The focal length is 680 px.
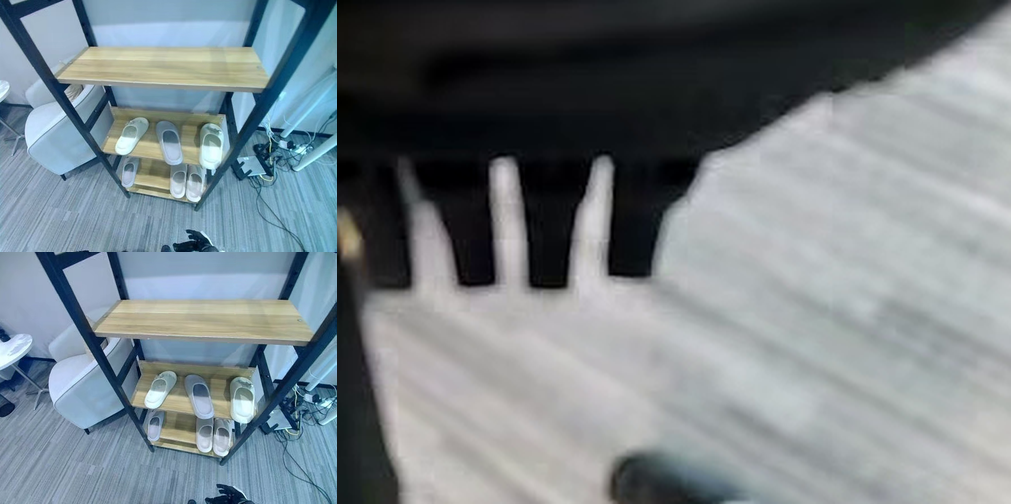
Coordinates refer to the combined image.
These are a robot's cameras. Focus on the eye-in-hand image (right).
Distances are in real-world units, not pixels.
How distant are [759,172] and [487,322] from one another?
0.275 meters

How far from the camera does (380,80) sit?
51 mm

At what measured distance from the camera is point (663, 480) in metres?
0.544

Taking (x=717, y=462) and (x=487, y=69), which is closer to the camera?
(x=487, y=69)

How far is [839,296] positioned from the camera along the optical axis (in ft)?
1.903

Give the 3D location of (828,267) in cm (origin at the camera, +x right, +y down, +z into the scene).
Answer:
(12.1, 1.4, 58.4)

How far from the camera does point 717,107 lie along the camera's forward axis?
65 millimetres

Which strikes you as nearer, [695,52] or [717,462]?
[695,52]

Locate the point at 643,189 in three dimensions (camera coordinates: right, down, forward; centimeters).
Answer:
(-0.5, -1.0, 11.5)

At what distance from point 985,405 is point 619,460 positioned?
0.927 feet

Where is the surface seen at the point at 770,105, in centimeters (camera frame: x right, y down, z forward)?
(0.8, -1.3, 6.6)

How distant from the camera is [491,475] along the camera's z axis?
0.596 m

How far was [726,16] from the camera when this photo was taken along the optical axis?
0.175 feet

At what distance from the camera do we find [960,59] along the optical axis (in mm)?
593

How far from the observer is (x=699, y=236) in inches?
23.66

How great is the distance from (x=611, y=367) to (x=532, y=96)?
550 mm

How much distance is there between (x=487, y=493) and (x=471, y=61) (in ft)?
2.004

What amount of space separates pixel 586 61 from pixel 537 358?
57.4 cm

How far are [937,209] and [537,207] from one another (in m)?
0.491

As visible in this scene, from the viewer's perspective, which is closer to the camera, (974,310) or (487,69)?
(487,69)

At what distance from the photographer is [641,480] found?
55.2 centimetres
